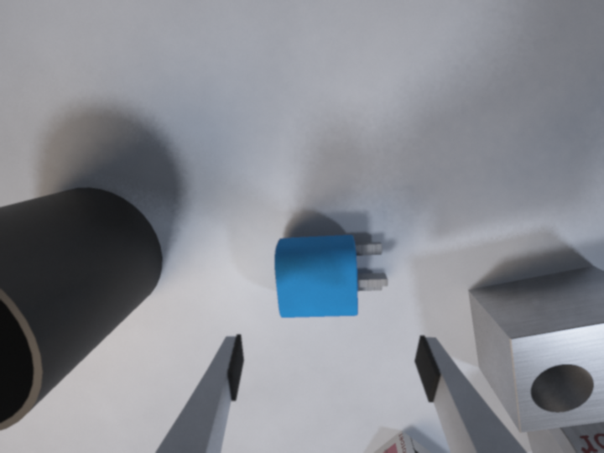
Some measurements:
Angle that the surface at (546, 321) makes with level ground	90°
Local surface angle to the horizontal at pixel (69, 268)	90°
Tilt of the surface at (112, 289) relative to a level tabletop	90°
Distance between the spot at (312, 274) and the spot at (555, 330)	11.3 centimeters
